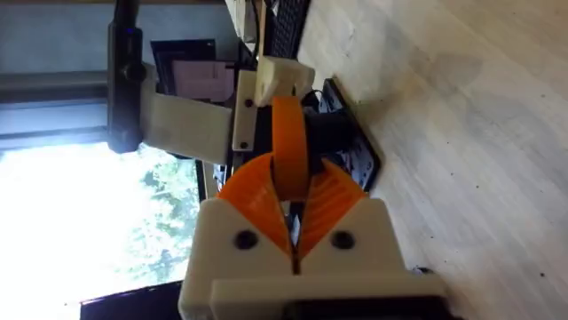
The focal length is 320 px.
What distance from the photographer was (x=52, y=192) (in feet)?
10.655

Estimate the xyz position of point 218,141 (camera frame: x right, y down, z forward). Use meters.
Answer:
(-0.072, -0.014, 0.341)

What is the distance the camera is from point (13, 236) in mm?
2948

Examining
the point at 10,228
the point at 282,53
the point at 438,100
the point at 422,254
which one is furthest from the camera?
the point at 10,228

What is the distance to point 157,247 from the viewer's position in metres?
3.222

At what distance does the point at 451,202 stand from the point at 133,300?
6.869 ft

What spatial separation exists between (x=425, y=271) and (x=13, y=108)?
4426 millimetres

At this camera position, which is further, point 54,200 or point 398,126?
point 54,200

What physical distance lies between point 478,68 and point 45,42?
13.630 feet

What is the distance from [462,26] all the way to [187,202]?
349.7 cm

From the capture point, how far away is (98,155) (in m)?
3.549

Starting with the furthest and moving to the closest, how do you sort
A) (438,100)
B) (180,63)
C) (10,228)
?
(10,228) → (180,63) → (438,100)

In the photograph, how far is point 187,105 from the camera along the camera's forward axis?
340 millimetres

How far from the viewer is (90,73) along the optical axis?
11.367 feet

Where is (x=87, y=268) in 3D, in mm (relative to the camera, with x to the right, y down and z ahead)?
(-1845, 1035, 2986)

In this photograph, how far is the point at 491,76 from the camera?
27.0 cm

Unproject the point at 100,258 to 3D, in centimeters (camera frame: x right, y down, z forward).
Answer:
(-176.2, 96.6, 305.5)

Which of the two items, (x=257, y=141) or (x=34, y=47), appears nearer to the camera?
(x=257, y=141)

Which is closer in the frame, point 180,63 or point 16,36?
point 180,63

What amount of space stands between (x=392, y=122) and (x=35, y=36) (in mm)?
4087

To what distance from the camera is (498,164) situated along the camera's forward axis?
270 mm

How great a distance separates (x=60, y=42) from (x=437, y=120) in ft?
13.238

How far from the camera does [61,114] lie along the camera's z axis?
3540mm
